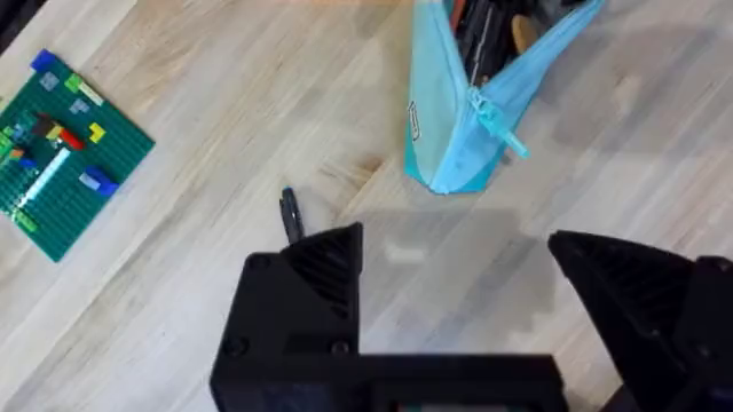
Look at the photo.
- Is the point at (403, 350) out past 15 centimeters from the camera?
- Yes
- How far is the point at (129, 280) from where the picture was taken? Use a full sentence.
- The distance from the camera to the point at (129, 280) is 42.2 centimeters.
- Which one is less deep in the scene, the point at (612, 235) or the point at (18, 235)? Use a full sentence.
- In the depth comparison of the point at (612, 235) and the point at (18, 235), the closer one is the point at (612, 235).
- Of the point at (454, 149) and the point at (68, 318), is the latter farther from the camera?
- Yes
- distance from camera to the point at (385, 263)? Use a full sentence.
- The point at (385, 263) lies at roughly 39.5 centimeters from the camera.
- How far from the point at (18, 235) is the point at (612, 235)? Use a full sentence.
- The point at (18, 235) lies at a distance from the point at (612, 235) of about 59.2 centimeters.
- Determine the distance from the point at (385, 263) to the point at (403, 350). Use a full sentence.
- distance from the point at (385, 263) to the point at (403, 350) is roughly 8.1 centimeters
